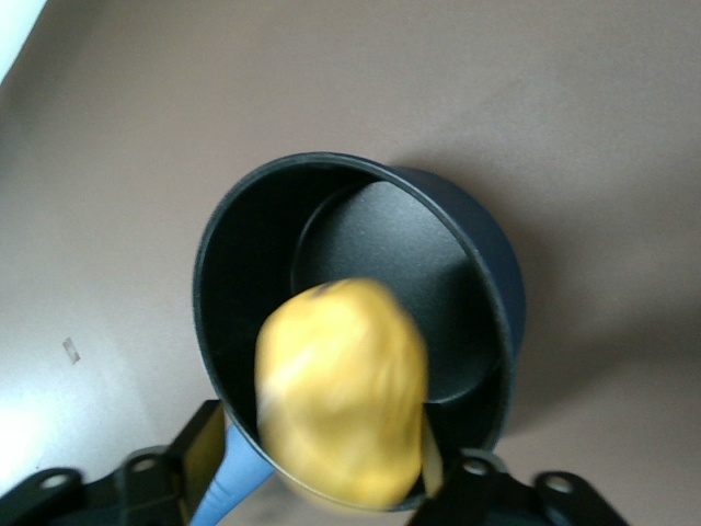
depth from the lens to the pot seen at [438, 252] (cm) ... 24.1
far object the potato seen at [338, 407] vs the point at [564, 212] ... point at [564, 212]
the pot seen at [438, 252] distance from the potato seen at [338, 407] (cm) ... 12.3
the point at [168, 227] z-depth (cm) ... 36.6
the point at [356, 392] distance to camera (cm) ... 14.5
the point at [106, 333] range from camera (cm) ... 43.8
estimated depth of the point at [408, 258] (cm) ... 25.0
